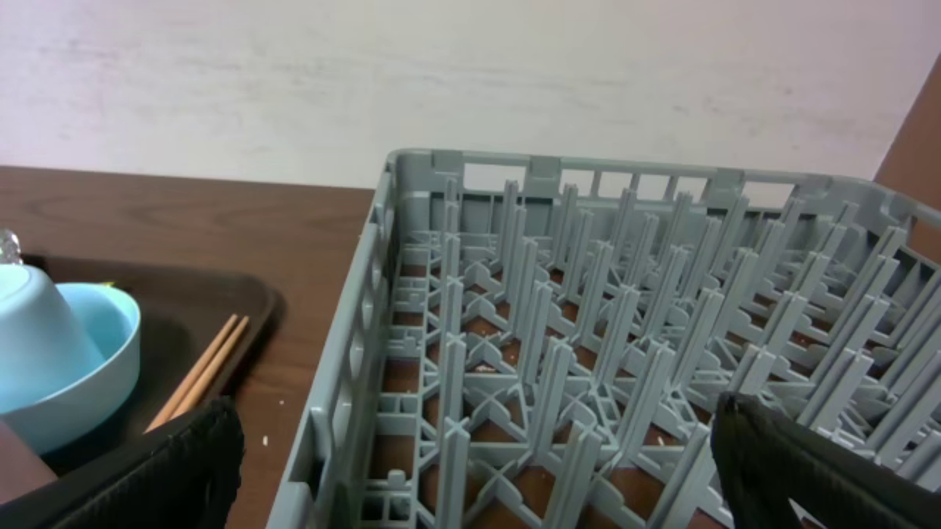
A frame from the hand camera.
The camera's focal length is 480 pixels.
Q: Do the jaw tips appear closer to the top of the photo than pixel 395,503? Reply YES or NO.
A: YES
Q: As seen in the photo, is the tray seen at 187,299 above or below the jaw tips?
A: above
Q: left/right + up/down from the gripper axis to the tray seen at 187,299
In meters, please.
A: 0.229 m left; 0.116 m down
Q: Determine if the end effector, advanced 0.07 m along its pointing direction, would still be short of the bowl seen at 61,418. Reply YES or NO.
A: YES
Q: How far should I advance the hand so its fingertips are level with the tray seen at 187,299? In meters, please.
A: 0.265 m
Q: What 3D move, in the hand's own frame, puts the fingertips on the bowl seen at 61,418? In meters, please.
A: 0.217 m left; 0.109 m down; 0.122 m forward
